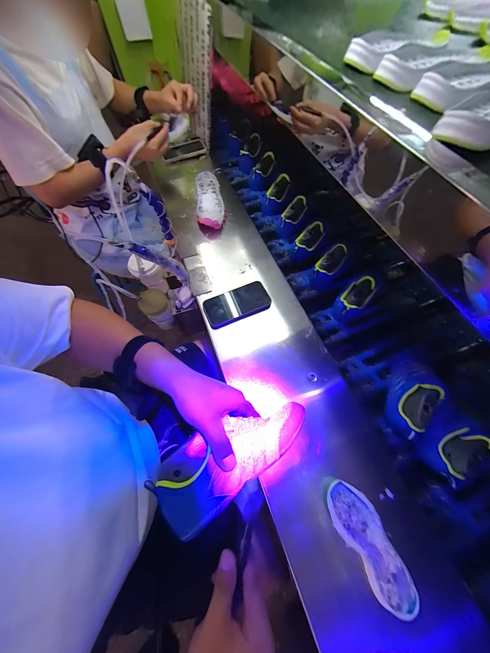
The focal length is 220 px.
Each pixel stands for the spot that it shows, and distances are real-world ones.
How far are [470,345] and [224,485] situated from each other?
712 mm

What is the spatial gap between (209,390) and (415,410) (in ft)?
1.332

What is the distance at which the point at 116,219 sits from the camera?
0.782 metres

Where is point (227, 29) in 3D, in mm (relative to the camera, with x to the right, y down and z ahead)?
(-59, -1029, 754)

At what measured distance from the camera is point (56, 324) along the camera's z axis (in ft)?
0.962

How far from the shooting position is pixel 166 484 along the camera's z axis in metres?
0.241

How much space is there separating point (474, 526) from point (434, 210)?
0.901 m

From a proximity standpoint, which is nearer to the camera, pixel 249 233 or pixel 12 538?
pixel 12 538

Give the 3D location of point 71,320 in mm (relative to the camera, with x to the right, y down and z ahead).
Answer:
(-252, -9, 315)

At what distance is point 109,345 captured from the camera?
342mm

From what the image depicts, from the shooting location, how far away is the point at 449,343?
57.2 cm

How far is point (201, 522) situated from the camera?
0.746 feet

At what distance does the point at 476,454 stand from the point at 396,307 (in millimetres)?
357

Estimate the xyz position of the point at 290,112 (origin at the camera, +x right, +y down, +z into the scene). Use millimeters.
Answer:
(157, -741, 754)

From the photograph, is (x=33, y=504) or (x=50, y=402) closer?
(x=33, y=504)

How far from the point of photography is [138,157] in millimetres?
615

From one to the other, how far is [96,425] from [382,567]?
19.07 inches

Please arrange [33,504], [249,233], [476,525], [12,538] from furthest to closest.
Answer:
[249,233]
[476,525]
[33,504]
[12,538]

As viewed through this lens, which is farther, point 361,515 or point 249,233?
point 249,233

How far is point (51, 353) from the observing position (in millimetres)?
300

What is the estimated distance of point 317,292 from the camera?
62.3 centimetres

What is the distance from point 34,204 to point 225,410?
3.197 feet

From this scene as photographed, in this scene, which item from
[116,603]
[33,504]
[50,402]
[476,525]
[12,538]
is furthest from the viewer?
[476,525]
